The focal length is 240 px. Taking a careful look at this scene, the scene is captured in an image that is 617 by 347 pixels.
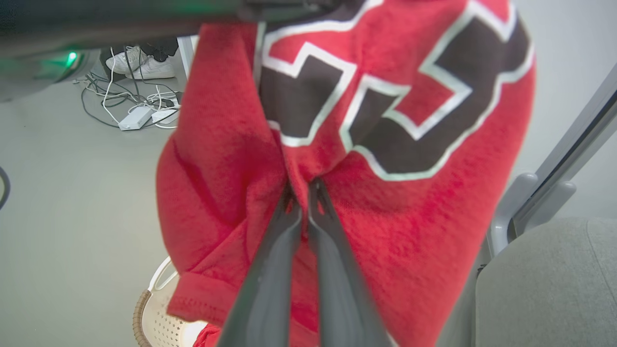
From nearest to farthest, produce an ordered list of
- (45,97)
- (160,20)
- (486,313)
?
(160,20)
(486,313)
(45,97)

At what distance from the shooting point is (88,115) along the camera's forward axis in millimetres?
1124

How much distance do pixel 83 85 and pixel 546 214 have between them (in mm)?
2235

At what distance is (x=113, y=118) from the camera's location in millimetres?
1097

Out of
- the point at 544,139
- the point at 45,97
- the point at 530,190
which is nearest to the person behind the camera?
the point at 544,139

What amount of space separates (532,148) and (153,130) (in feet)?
4.268

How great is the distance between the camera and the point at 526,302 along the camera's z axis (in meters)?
0.291

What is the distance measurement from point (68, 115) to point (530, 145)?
178.9cm

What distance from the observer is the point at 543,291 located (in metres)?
0.274

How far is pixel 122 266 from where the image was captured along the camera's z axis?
1.831 ft

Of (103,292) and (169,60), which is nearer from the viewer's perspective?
(103,292)

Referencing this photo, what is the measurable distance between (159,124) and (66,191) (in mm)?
457

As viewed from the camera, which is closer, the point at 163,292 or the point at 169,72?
the point at 163,292

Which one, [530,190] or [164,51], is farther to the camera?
[164,51]

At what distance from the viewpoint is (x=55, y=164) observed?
0.839m

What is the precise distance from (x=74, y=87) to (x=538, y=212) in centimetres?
223.2

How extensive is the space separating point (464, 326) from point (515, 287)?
8.98 inches

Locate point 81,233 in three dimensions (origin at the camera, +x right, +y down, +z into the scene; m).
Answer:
(-0.617, 0.172, 0.622)

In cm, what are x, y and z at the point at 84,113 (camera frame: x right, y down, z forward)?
(-110.5, -28.7, 113.1)

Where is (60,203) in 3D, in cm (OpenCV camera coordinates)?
(-76.5, 10.0, 69.9)

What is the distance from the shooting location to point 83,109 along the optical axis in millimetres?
1167

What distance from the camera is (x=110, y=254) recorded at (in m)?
0.580

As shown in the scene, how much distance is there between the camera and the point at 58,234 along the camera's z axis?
0.615 m
